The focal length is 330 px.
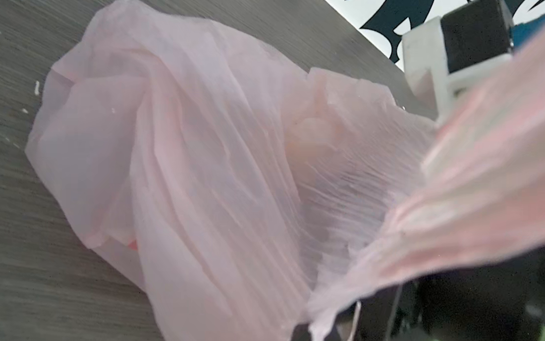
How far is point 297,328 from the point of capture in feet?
0.305

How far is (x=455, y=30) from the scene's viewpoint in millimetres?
139

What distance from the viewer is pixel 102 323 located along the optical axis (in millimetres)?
209

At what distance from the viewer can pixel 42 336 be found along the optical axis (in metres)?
0.192

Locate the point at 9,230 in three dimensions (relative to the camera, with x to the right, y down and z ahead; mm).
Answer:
(-143, 30, 200)

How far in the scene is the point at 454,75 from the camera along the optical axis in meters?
0.137

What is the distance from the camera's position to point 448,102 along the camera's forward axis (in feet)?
0.450

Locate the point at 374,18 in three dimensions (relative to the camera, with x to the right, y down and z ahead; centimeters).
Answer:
(20.2, -28.0, 62.3)

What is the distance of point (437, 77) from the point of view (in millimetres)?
142

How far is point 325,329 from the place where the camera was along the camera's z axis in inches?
3.55

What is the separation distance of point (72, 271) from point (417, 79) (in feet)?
0.711

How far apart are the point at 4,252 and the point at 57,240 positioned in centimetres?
2.3

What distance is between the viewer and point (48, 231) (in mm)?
210

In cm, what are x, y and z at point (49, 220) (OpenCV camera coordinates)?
(-13.0, 2.7, 21.2)

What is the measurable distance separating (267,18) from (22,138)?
31.5 cm

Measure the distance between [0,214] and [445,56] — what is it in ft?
0.800
